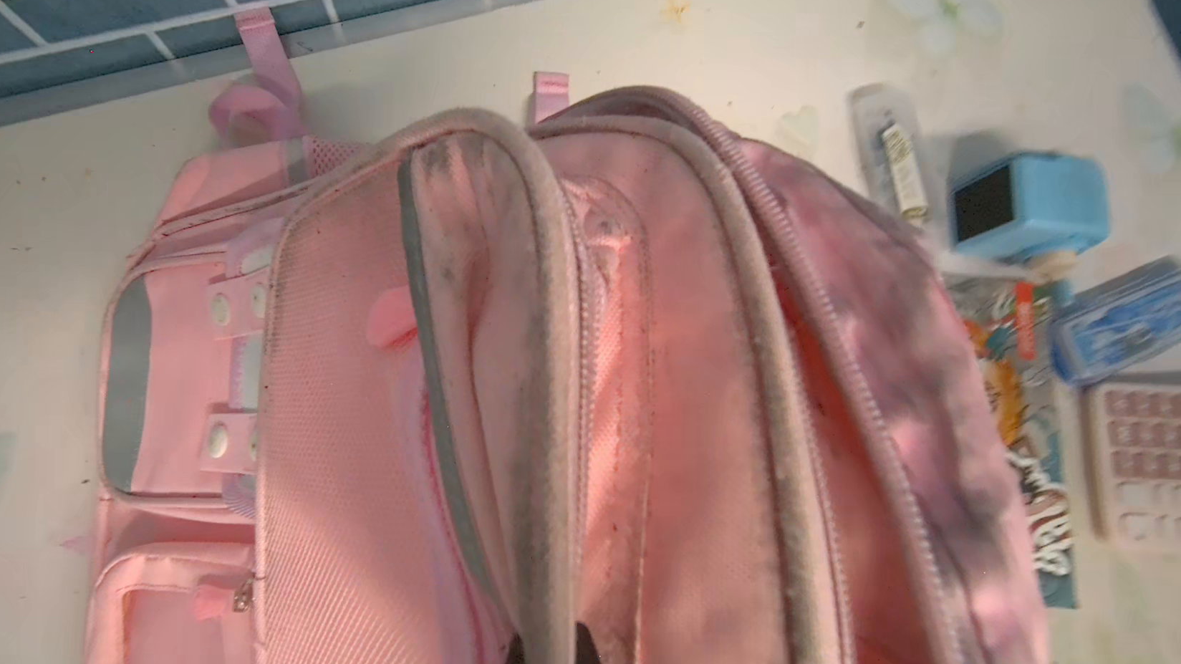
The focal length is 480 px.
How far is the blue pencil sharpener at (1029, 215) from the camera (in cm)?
34.3
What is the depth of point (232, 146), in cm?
34.6
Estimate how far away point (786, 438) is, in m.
0.087
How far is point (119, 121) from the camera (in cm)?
34.1
